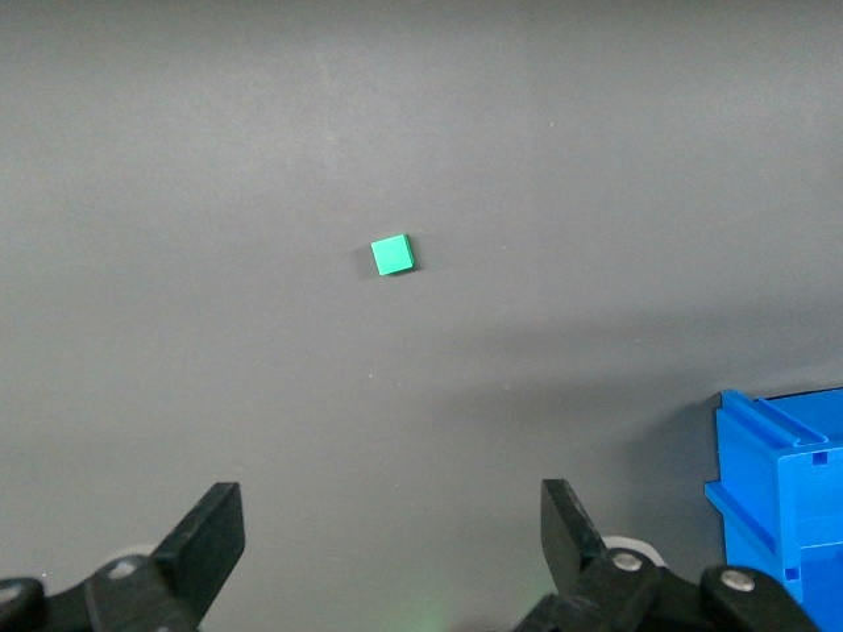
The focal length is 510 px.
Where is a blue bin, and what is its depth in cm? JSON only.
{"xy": [777, 494], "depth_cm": 46.2}
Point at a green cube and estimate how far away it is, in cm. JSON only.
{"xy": [393, 256], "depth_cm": 53.5}
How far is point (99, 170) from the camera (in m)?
0.559
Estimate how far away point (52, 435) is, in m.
0.633
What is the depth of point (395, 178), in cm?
55.1
